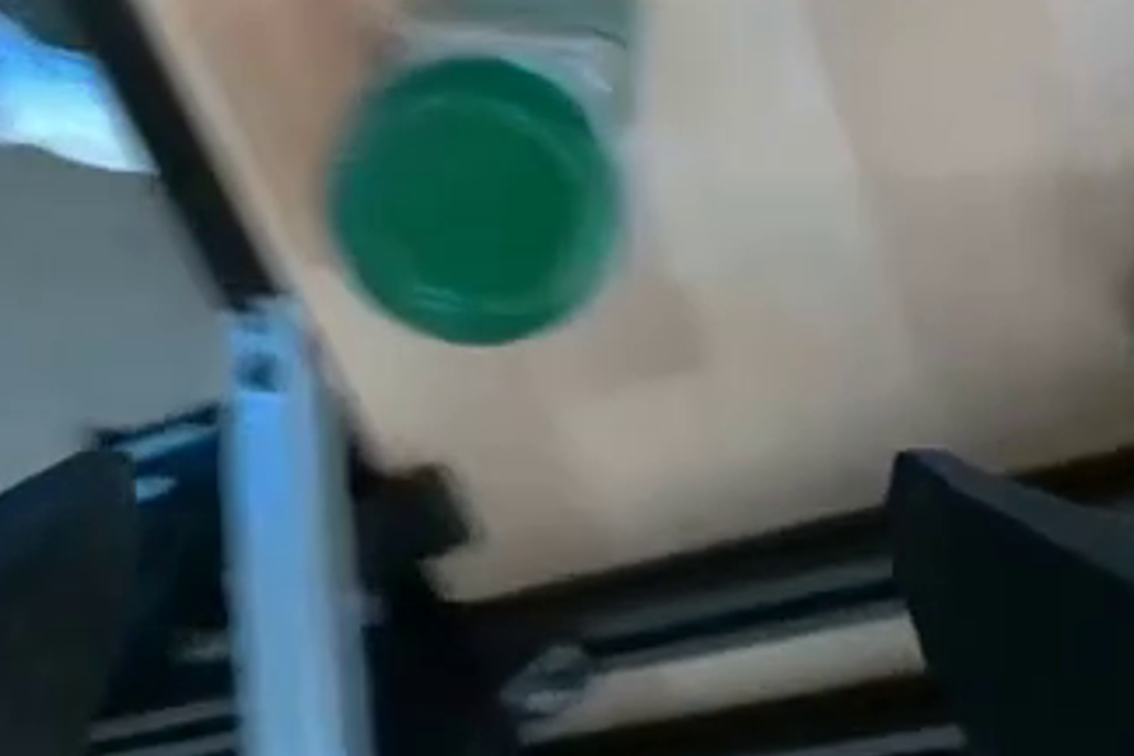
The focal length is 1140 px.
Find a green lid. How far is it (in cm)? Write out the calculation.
Pixel: (477, 187)
Edges: (476, 57), (476, 341)
Apparent size = 341 − 57 = 284 px
Actual size ≈ 4.2 cm
Depth = focal length × actual size / apparent size = 1140 × 4.2 / 284 = 16.9 cm
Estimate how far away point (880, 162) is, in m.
0.251
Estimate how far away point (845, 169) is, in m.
0.253
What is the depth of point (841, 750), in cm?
30.5
